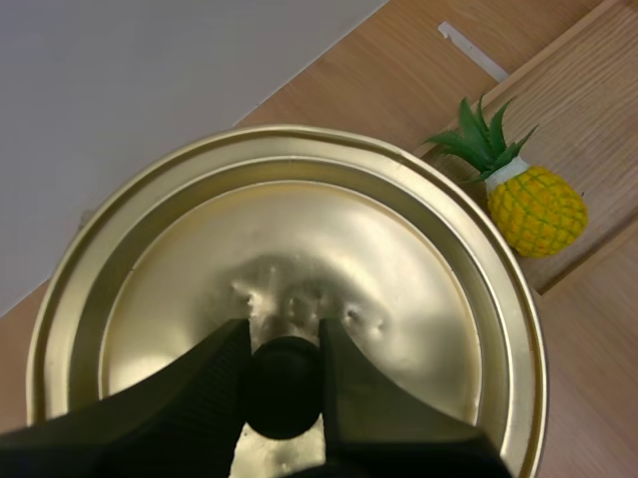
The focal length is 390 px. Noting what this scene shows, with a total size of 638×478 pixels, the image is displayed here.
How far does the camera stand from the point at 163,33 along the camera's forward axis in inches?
10.48

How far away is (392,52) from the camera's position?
1.243 ft

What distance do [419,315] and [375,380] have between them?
65mm

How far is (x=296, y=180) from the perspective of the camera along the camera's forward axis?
0.473 ft

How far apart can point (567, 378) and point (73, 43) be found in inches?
16.34

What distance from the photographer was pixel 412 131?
1.181 ft

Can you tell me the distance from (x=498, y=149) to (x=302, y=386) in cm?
24.2

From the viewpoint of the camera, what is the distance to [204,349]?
10.3cm

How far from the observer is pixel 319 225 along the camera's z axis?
14.3 cm

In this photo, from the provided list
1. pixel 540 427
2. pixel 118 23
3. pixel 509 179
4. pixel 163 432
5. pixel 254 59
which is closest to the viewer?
pixel 163 432

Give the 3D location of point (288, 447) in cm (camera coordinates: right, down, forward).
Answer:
(-1.0, 7.0, 13.2)

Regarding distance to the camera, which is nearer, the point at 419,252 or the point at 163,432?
the point at 163,432

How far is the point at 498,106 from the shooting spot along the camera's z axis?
33.9cm

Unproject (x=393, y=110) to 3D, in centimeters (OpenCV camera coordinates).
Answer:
(7.0, -12.2, 36.7)

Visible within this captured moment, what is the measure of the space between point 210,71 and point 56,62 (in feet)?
0.370

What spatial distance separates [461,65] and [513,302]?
30.6cm

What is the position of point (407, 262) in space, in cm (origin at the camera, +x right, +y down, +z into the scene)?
(3.2, 0.8, 14.2)

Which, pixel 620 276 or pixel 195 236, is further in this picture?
pixel 620 276

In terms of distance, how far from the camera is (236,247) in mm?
144

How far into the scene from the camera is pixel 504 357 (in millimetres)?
132

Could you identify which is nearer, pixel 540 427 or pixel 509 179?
pixel 540 427

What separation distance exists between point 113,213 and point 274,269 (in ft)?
0.195

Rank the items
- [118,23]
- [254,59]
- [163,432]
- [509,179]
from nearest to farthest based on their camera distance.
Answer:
[163,432] → [118,23] → [509,179] → [254,59]
